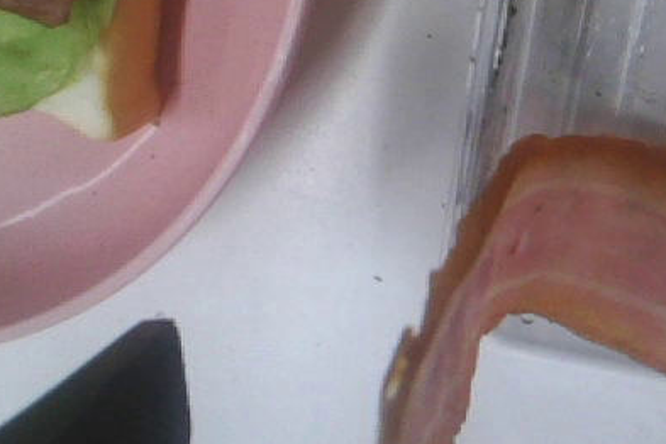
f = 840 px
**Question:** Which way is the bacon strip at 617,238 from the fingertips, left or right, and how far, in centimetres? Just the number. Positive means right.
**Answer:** 3.4

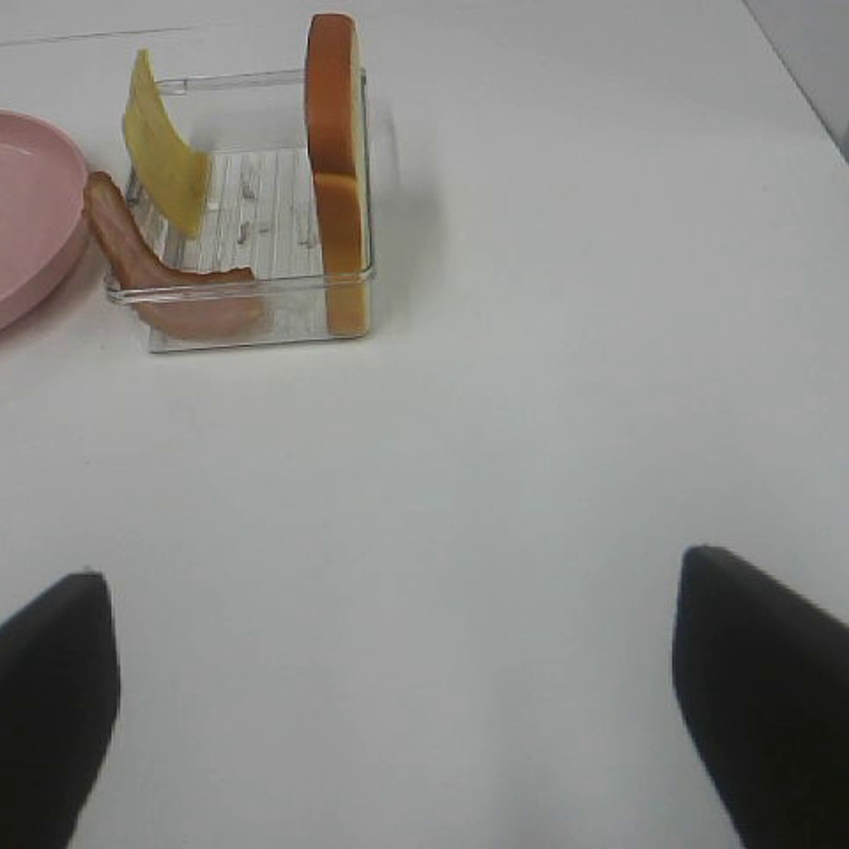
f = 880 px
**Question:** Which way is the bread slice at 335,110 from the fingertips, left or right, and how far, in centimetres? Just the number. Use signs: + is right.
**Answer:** -1.3

